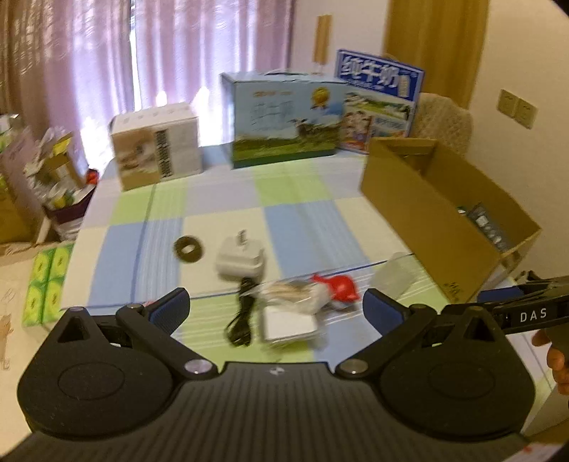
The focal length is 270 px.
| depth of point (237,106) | 490 mm |
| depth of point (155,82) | 1166 mm |
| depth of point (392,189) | 454 mm |
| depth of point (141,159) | 474 mm |
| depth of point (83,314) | 72 mm |
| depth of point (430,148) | 538 mm |
